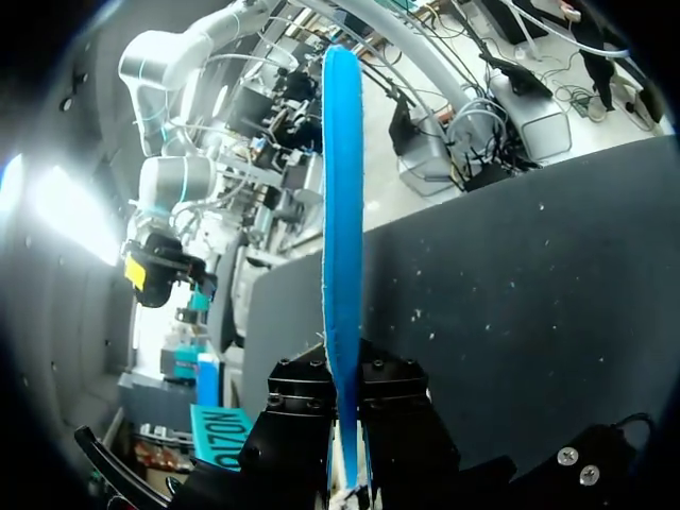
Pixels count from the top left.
<question>Please determine how far apart the insole located at <340, 233> and the surface at <504, 123> are. Spell it out.</question>
<answer>thirty-eight inches</answer>
<question>Please determine how far apart the surface at <490, 413> and the surface at <213, 377> are. Spell it out.</question>
<answer>fifty-seven inches</answer>
<question>Please determine how far apart the surface at <313, 113> and the surface at <452, 332> are. Spell it out.</question>
<answer>eighty-two inches</answer>
